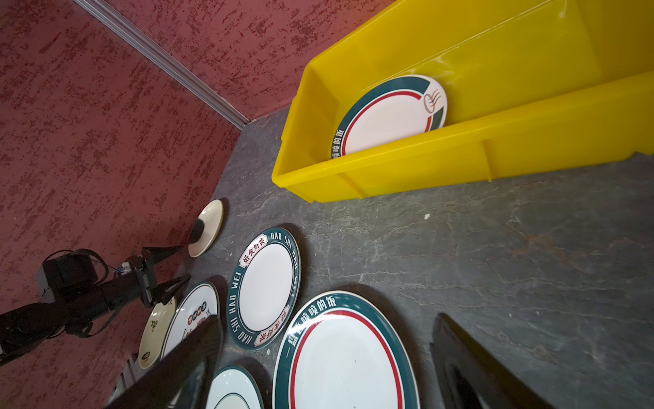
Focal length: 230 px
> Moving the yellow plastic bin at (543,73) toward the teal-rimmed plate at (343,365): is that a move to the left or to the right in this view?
left
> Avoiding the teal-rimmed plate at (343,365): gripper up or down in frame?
up
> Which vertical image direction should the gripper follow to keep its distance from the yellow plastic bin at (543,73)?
down
